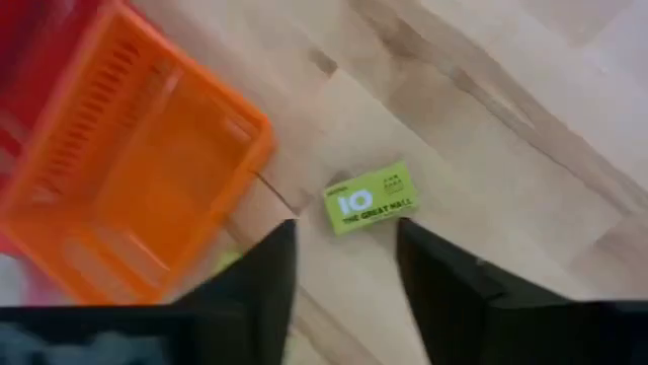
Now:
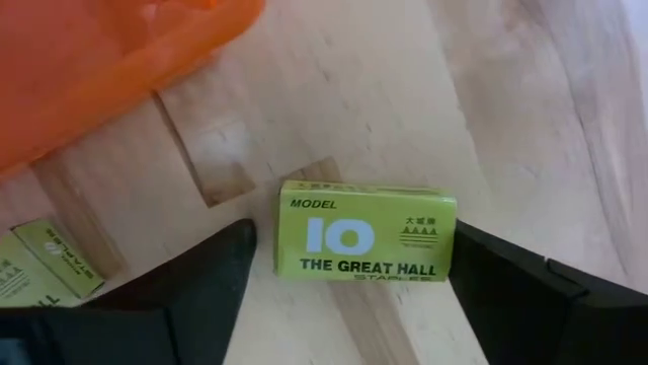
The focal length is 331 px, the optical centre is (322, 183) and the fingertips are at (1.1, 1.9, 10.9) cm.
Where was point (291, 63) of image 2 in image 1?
[306, 135]
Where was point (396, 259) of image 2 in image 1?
[387, 202]
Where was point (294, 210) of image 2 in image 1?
[331, 198]
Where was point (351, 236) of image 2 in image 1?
[361, 199]
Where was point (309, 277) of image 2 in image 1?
[350, 227]
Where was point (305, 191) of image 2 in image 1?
[332, 187]
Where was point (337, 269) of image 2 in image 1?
[362, 218]
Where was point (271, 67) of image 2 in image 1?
[299, 140]
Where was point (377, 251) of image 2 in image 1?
[376, 202]
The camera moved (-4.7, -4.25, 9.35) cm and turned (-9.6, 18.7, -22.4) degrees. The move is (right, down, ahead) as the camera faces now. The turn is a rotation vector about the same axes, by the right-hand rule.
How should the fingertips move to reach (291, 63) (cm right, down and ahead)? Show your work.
Same point in image 1: (306, 135)
Lens distortion: small
With the camera's turn undone = (306, 135) rotated by (9.6, -18.7, 22.4) degrees = (226, 47)
Shift in x = 226 − 291 = -65 px
Pixels from centre = 226 − 322 = -96 px
Depth = (focal length × move right − pixels from centre × move ahead) ÷ shift = (331 × (-4.7) − (-96) × 9.35) ÷ (-65) = (-1555.7 − (-897.6)) ÷ (-65) = -658.1 ÷ (-65) = 10.1 cm
Right of the camera = (x − centre x) × depth ÷ focal length = (291 − 322) × 10.1 ÷ 331 = -0.9 cm
Down from the camera = (y − centre y) × depth ÷ focal length = (63 − 183) × 10.1 ÷ 331 = -3.7 cm
Offset = (right, down, depth) − fingertips = (-0.9, -3.7, 10.1) − (1.1, 1.9, 10.9) = (-2.0, -5.6, -0.8) cm
Would the fingertips close on that exact spot? no
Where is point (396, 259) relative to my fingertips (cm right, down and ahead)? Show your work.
Same point in image 1: (387, 202)
Lens distortion: small
With the camera's turn undone = (387, 202) rotated by (9.6, -18.7, 22.4) degrees = (279, 150)
Shift in x = 279 − 396 = -117 px
Pixels from centre = 279 − 322 = -43 px
Depth = (focal length × move right − pixels from centre × move ahead) ÷ shift = (331 × (-4.7) − (-43) × 9.35) ÷ (-117) = (-1555.7 − (-402.05)) ÷ (-117) = -1153.65 ÷ (-117) = 9.9 cm
Right of the camera = (x − centre x) × depth ÷ focal length = (396 − 322) × 9.9 ÷ 331 = 2.2 cm
Down from the camera = (y − centre y) × depth ÷ focal length = (259 − 183) × 9.9 ÷ 331 = 2.3 cm
Offset = (right, down, depth) − fingertips = (2.2, 2.3, 9.9) − (1.1, 1.9, 10.9) = (1.1, 0.4, -1.0) cm
Would the fingertips close on that exact spot? yes
